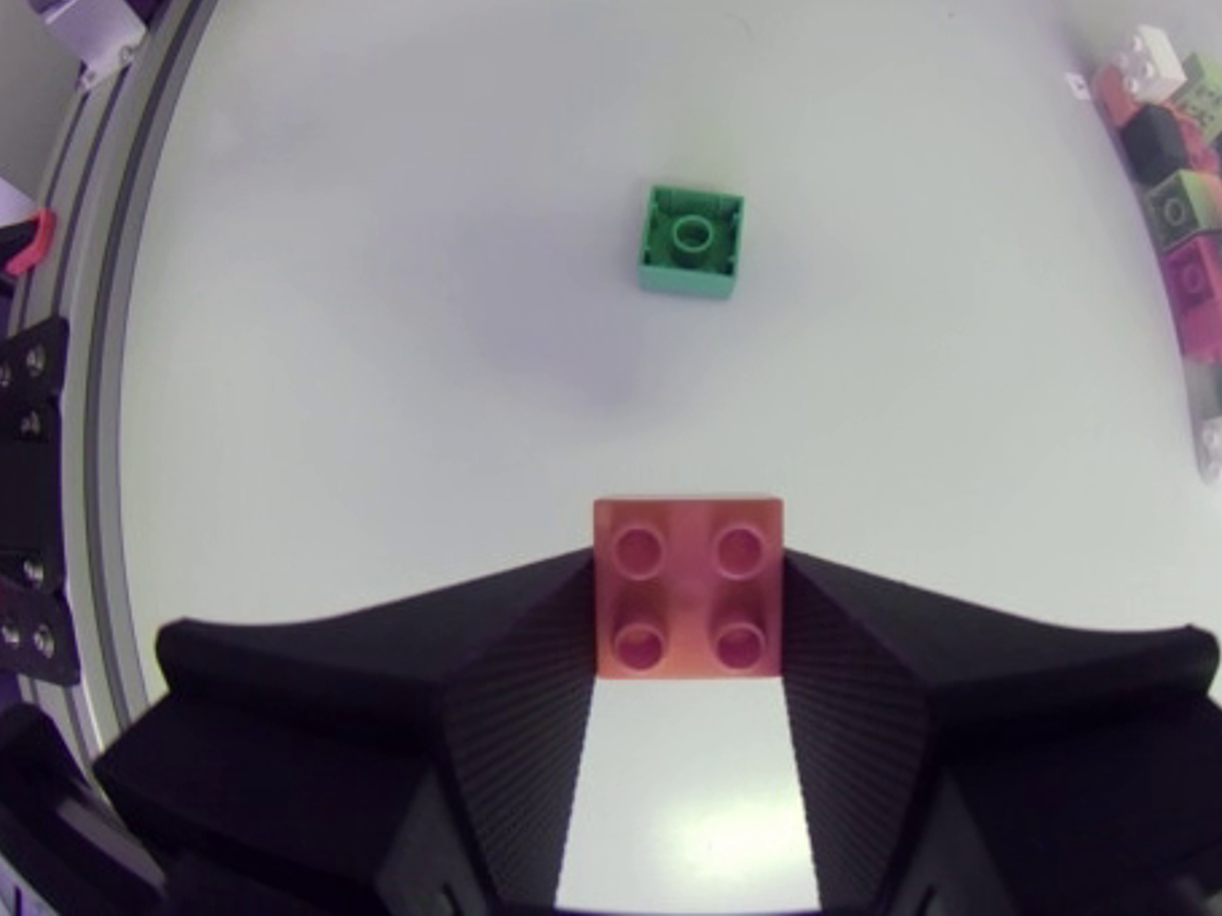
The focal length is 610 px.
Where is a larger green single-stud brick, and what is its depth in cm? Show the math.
Position in the image: (688, 248)
Edge pixels: (643, 236), (736, 248)
Size in the image = sqrt((736 - 643)**2 + (248 - 236)**2) = 94 px
Physical size ~ 3.3 cm
Distance from the camera = focal length * physical size / size in the image = 610 * 3.3 / 94 = 21.4 cm
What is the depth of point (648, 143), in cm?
22.5
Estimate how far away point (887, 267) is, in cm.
22.1
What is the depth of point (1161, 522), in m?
0.210
